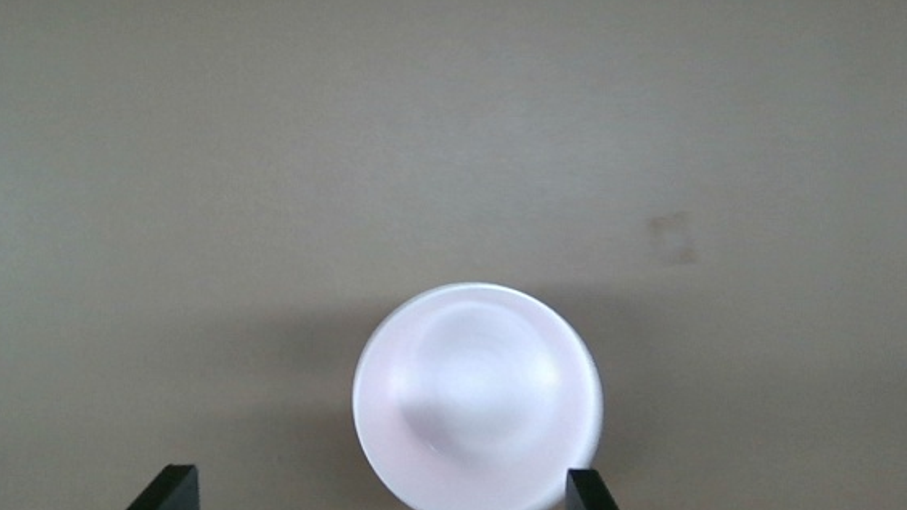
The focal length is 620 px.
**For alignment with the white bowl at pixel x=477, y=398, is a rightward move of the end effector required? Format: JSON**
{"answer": true}

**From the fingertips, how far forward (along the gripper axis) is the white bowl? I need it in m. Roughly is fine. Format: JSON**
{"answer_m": 0.18}

